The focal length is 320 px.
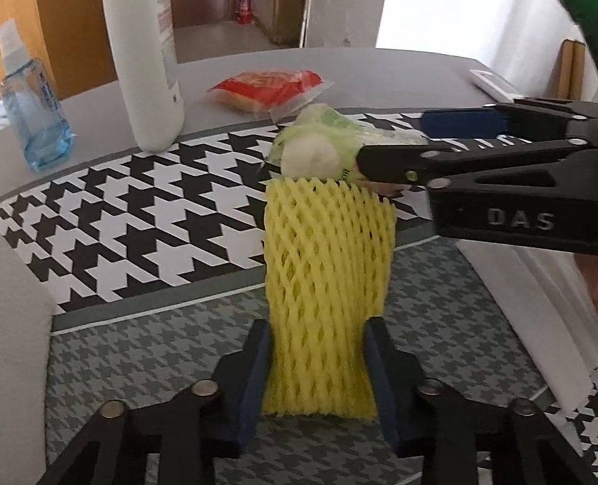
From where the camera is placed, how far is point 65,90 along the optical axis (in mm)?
942

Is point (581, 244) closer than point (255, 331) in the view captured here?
Yes

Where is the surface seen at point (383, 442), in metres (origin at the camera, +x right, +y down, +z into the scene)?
(0.032, 0.079, 0.105)

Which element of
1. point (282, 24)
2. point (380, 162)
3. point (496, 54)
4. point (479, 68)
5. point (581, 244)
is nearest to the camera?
point (581, 244)

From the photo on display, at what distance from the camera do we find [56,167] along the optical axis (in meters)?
0.195

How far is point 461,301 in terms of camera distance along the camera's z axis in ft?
0.472

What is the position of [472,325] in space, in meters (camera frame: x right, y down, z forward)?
(0.085, 0.041, 0.136)

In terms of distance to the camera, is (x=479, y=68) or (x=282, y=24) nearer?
(x=479, y=68)

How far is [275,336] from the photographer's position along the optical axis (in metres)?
0.114

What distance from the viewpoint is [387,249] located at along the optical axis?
5.52 inches

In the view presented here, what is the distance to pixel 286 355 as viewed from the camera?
109mm

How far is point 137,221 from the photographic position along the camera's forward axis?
16.5 cm

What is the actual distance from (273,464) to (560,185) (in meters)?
0.136

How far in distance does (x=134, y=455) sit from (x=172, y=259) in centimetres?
10.7

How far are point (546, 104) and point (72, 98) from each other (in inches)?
16.78

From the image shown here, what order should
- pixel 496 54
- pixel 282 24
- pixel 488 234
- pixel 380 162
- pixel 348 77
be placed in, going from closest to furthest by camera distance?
pixel 488 234 → pixel 380 162 → pixel 348 77 → pixel 496 54 → pixel 282 24

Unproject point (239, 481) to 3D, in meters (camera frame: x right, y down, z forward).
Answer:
(-0.024, 0.090, 0.094)

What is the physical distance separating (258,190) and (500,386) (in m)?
0.166

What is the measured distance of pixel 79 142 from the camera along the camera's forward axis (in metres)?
0.213

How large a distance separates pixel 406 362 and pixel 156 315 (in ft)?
0.355

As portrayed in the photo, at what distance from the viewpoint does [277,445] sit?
0.340 feet

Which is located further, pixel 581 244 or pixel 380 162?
pixel 380 162

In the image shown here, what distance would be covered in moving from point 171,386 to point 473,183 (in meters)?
0.135
